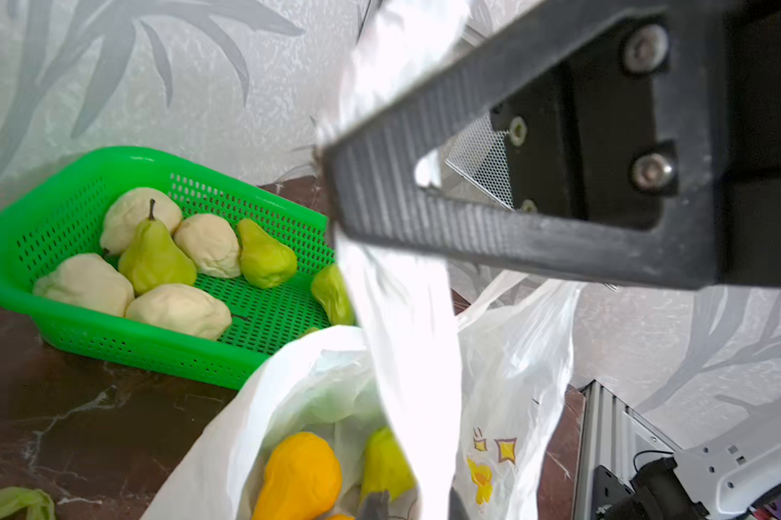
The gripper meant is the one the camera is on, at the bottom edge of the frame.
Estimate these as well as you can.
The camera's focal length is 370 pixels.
Which direction and how far sideways to align the fingertips with the green basket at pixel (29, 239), in cm? Return JSON. Positive means right.
Answer: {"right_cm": -34.0}
how far away is the green basket from the camera in this shot
I need it in cm. Return JSON.
Answer: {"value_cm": 32.9}
